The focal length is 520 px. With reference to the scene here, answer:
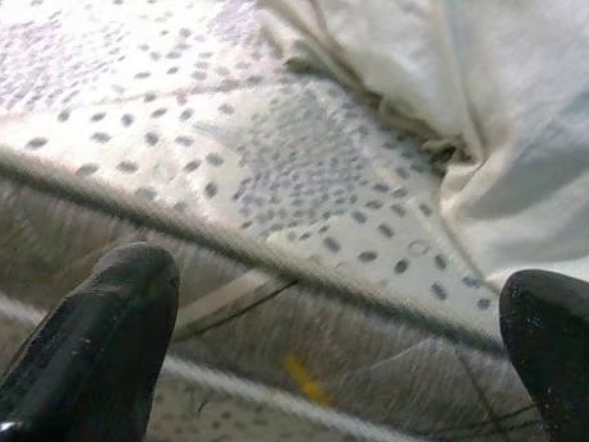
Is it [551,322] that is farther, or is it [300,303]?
[300,303]

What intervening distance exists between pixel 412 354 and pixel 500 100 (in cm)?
11.7

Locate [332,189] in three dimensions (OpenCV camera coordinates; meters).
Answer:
(0.020, -0.016, 0.264)

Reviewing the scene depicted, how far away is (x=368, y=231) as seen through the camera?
24.9cm

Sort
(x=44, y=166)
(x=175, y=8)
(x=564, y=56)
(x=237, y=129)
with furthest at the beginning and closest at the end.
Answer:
1. (x=175, y=8)
2. (x=237, y=129)
3. (x=44, y=166)
4. (x=564, y=56)

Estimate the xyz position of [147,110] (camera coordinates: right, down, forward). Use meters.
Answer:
(-0.077, -0.058, 0.277)

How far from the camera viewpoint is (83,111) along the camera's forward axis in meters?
0.266

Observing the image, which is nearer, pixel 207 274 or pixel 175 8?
pixel 207 274

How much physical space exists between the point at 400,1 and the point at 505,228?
0.408 ft

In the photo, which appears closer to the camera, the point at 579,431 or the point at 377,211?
the point at 579,431

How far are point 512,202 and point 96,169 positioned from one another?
0.618 feet

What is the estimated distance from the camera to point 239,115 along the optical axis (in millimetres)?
290

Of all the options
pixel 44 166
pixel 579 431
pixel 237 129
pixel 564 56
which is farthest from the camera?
pixel 237 129

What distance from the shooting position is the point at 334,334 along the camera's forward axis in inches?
8.91

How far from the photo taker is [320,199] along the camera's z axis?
0.844 ft

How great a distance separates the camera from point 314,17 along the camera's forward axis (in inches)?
12.46

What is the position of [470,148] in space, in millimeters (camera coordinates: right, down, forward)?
(86, -35, 252)

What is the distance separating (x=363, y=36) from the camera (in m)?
0.283

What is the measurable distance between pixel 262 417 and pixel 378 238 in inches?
4.40

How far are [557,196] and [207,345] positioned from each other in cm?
16.5

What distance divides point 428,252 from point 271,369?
9.4cm

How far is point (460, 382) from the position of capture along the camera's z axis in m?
0.224

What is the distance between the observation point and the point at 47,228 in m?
0.235
